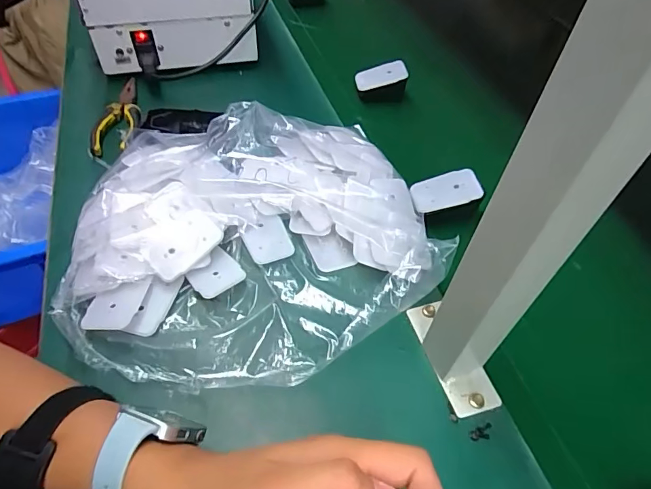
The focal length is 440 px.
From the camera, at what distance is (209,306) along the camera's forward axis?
1.275 ft

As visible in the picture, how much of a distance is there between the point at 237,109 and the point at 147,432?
34.1cm

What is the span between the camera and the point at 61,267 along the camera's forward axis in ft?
1.343

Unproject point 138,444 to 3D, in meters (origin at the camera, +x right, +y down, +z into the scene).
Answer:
(-0.101, 0.107, 0.234)

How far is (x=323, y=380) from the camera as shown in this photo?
1.148 feet

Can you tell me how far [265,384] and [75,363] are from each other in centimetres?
14.8

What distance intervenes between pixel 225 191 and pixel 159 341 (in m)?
0.152

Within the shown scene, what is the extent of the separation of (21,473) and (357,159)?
0.371 metres

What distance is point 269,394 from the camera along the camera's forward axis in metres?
0.341

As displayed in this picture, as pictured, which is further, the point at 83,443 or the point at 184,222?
the point at 184,222

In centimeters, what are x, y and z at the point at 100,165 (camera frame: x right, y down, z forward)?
(-25.8, -9.1, 50.1)

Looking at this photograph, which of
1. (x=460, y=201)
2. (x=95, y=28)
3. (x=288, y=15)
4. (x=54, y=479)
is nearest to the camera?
(x=54, y=479)

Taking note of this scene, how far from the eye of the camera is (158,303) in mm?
384

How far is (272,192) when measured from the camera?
1.381 feet

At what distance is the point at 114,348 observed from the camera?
35.3cm

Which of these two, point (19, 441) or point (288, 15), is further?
point (288, 15)

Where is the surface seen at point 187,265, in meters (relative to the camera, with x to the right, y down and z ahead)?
(-0.124, 0.019, 0.394)

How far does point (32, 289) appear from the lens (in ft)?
1.929

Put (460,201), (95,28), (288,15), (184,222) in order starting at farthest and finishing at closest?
(288,15), (95,28), (460,201), (184,222)

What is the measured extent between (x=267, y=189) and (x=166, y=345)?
0.548ft

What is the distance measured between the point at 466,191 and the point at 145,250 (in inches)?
12.55

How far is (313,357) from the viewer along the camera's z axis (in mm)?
360

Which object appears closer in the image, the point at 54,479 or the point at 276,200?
the point at 54,479
